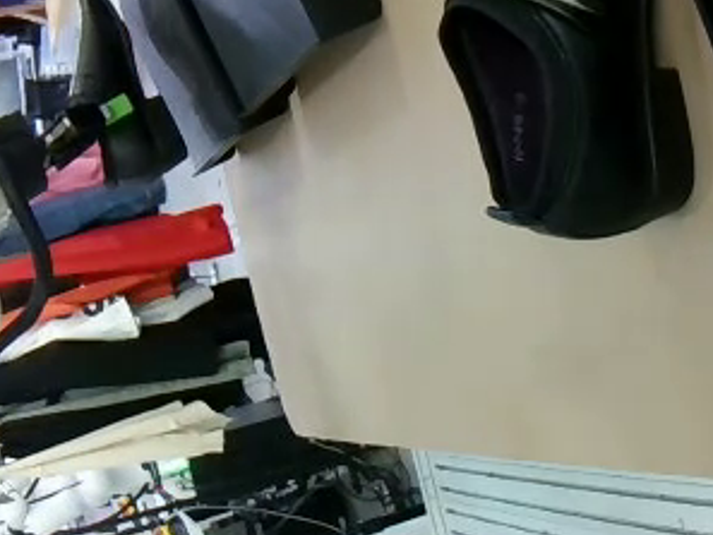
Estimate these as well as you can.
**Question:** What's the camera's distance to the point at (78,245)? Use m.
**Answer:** roughly 2.02 m

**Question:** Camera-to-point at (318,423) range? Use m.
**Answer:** roughly 1.04 m

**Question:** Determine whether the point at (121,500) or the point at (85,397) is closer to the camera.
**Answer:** the point at (85,397)

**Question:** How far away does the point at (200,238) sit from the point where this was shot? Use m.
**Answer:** roughly 2.22 m

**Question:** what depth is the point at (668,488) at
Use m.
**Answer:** roughly 0.68 m

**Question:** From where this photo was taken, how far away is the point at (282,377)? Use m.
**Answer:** roughly 1.14 m

